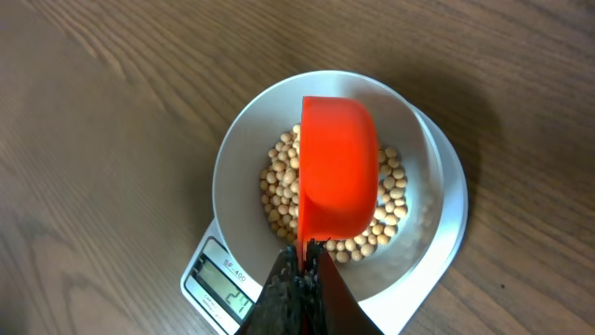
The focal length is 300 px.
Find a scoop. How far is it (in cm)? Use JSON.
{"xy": [337, 133], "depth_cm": 10.0}
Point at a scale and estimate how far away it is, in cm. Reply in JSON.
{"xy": [219, 289], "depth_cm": 23.8}
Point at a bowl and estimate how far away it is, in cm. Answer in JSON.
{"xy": [271, 113], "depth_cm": 17.9}
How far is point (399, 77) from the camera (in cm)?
22.6
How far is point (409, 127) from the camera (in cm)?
14.8
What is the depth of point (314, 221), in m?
0.10
